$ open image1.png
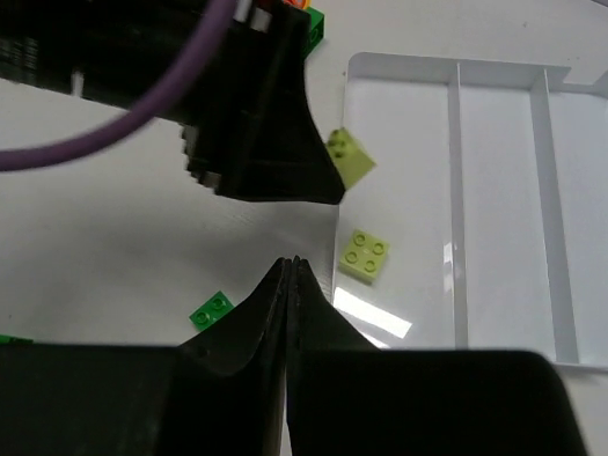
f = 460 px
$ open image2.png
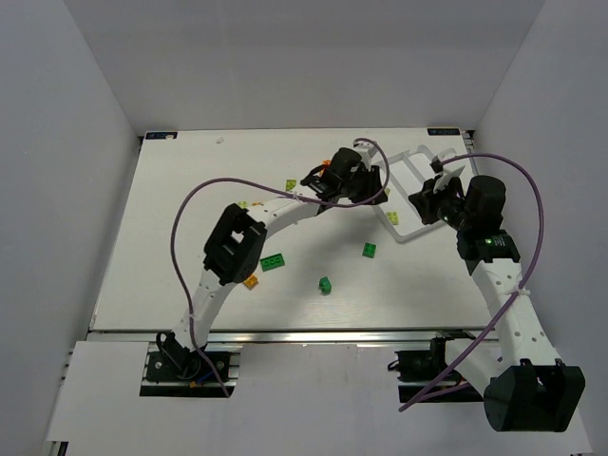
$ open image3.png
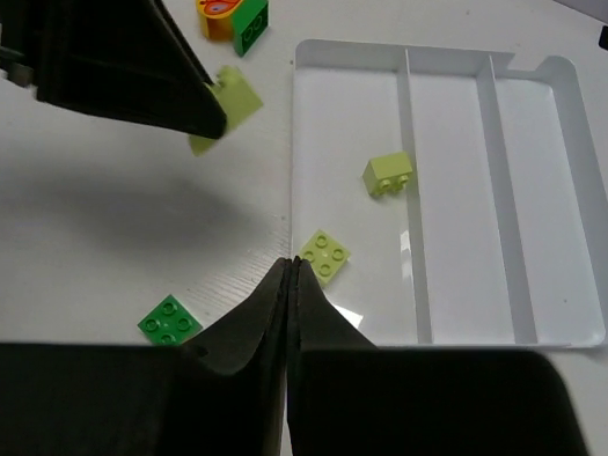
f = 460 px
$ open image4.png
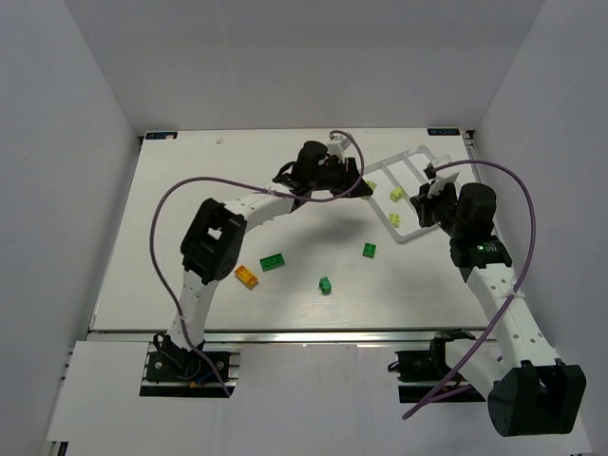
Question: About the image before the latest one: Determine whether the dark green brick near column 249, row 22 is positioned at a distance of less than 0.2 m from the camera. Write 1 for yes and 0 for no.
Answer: 0

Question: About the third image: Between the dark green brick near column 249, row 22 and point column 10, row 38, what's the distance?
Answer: 0.255 m.

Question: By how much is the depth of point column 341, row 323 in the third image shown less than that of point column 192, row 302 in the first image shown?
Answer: 0.281 m.

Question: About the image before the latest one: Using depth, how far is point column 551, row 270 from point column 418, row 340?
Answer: 0.135 m.

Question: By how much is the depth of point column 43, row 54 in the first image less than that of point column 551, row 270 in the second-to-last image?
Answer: 0.192 m.

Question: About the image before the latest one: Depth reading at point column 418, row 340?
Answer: 0.352 m.

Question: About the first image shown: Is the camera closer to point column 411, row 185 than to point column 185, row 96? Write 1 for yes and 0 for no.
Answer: 0

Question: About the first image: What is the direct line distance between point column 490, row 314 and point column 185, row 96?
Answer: 0.289 m.

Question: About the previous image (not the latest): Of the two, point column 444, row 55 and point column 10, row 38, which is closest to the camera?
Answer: Point column 10, row 38.

